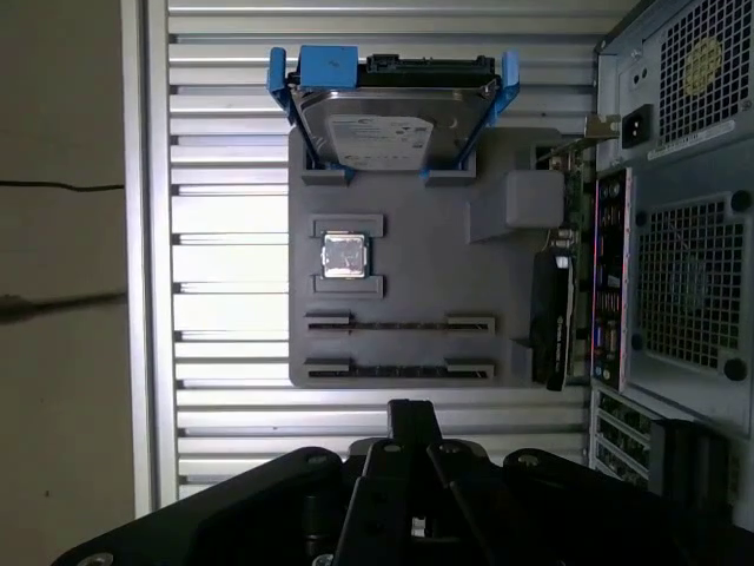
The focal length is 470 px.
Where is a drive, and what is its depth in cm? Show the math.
Position in the image: (389, 118)
Edges: (282, 106), (500, 113)
Span in pixels = sqrt((500 - 282)^2 + (113 - 106)^2) = 218 px
True span ≈ 11.2 cm
Distance from the camera = focal length * true span / span in pixels = 470 * 11.2 / 218 = 24.1 cm
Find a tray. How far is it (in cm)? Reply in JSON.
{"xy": [412, 212], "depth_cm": 36.5}
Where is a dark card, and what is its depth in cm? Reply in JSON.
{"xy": [550, 320], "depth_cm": 30.5}
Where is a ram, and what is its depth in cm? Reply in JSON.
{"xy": [401, 372], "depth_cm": 36.8}
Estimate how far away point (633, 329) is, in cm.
31.3
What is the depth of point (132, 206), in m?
0.368
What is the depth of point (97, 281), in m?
1.161
